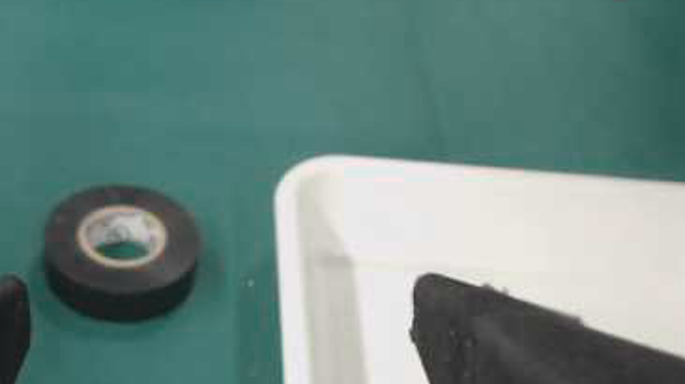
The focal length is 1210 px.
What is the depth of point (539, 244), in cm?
54.3
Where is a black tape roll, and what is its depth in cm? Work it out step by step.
Location: (107, 287)
Edges: (45, 253), (199, 253)
Size in pixels = 199 - 45 = 154 px
Actual size ~ 6.3 cm
Depth = focal length * actual size / size in pixels = 1210 * 6.3 / 154 = 49.5 cm
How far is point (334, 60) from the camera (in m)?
0.65
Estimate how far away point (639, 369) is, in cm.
10.7
